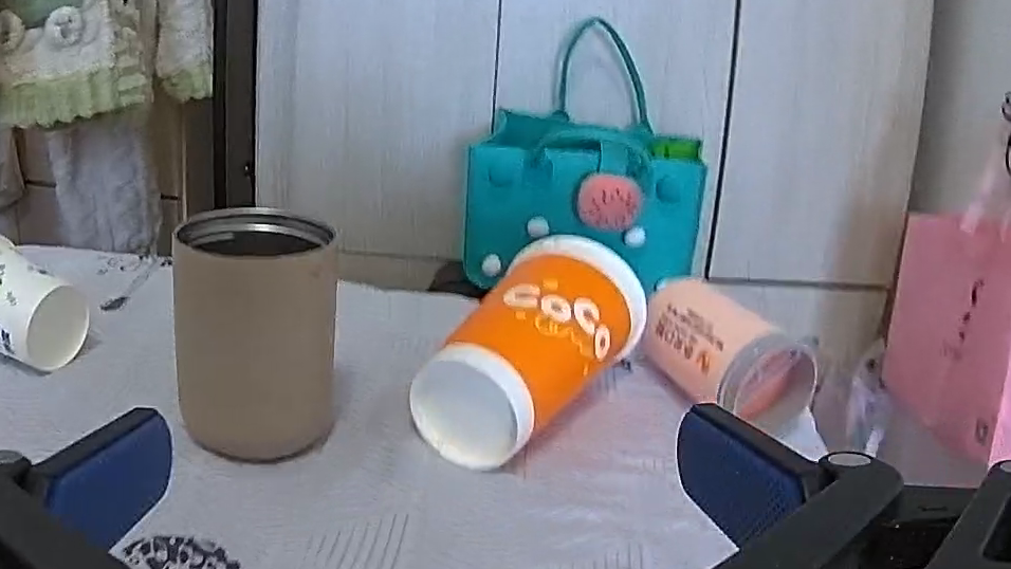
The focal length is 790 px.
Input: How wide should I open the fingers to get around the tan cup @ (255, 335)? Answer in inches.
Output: 2.8 inches.
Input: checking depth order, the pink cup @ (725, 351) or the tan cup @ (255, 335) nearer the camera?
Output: The tan cup.
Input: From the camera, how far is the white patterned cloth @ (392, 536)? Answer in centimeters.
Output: 30.5 centimeters.
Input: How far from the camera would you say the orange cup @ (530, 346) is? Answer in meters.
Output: 0.359 meters.
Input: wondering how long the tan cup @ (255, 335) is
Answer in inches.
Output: 4.7 inches.
